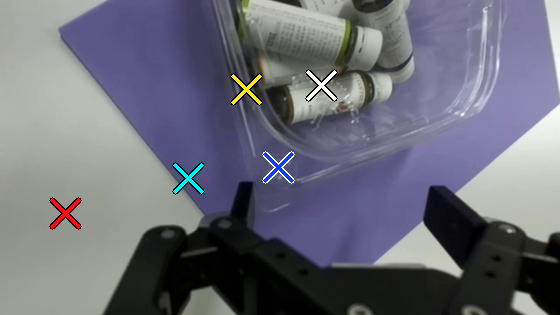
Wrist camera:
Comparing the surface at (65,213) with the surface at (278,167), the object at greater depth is the surface at (278,167).
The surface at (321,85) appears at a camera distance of 7.6 in.
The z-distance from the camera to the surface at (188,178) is 8.1 in.
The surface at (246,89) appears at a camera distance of 8.0 in.
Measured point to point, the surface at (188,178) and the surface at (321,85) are 4.0 in apart.
